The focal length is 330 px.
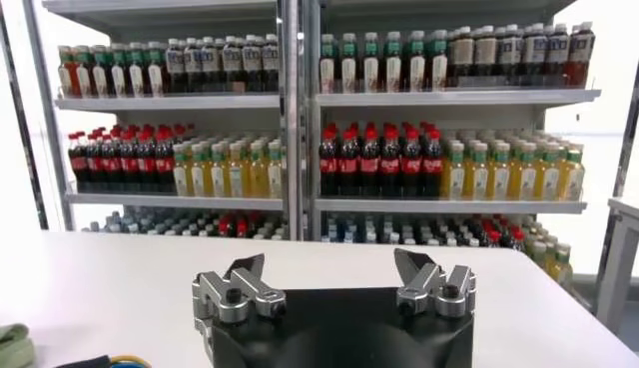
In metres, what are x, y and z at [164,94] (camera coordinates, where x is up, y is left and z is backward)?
(0.340, 0.578, -1.199)

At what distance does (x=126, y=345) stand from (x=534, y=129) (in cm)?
150.5

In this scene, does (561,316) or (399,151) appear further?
(399,151)

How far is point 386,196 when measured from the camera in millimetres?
1145

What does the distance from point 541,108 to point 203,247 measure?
1.37 metres

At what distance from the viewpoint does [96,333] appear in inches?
15.27

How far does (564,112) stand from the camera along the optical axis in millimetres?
1350

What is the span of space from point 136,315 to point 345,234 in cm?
88.3

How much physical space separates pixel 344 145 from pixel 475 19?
2.420 ft

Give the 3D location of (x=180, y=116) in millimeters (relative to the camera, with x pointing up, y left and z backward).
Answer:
(321, 643, -1483)

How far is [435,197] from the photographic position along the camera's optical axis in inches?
44.36

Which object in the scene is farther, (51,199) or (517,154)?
(51,199)

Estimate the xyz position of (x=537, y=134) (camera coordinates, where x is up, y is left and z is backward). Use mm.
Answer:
(197, -790, -1210)

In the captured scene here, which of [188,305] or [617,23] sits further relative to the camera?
[617,23]

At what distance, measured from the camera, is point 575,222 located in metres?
1.54

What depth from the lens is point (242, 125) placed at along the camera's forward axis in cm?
146.0

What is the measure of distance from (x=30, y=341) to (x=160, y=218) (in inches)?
44.80

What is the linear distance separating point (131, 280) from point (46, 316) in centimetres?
10.6

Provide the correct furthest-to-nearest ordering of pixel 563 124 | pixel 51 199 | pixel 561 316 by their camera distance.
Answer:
1. pixel 51 199
2. pixel 563 124
3. pixel 561 316

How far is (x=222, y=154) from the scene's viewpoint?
1194 mm

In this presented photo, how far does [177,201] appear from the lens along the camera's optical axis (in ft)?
3.96

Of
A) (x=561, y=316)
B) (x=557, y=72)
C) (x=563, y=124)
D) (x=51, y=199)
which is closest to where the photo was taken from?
(x=561, y=316)

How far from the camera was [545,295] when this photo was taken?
453mm
